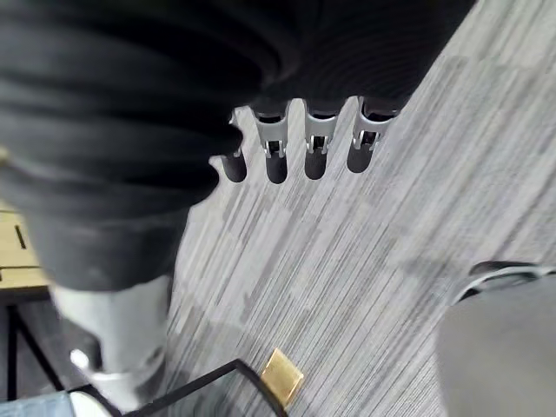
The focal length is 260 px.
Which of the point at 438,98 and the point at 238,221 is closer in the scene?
the point at 438,98

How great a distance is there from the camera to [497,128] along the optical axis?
0.50 meters

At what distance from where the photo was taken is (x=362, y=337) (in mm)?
610

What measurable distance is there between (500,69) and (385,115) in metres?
0.60

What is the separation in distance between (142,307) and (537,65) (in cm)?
73.3

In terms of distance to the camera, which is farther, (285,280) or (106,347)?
(285,280)

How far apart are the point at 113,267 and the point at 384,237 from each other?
0.62m

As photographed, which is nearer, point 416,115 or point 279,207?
point 416,115

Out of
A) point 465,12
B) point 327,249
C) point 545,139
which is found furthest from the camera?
point 327,249

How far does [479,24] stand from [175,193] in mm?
761

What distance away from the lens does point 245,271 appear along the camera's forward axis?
2.739ft

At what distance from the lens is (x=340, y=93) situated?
0.08 metres

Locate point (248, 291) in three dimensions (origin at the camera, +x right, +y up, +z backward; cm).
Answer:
(-6.9, -22.8, -82.0)

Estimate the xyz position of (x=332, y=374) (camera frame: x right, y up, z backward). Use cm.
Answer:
(15.0, -38.3, -64.3)

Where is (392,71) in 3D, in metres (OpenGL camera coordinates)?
(0.034, 0.042, -0.074)

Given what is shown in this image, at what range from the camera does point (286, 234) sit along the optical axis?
762mm

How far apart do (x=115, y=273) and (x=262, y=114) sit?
0.10m

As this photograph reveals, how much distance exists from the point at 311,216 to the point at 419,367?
41.0cm

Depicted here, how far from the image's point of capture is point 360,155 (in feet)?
0.53

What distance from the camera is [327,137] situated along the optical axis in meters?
0.15

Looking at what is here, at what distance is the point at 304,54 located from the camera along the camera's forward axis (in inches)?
2.57

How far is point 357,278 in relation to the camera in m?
0.63

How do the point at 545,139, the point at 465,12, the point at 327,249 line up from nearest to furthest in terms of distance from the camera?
the point at 465,12 < the point at 545,139 < the point at 327,249
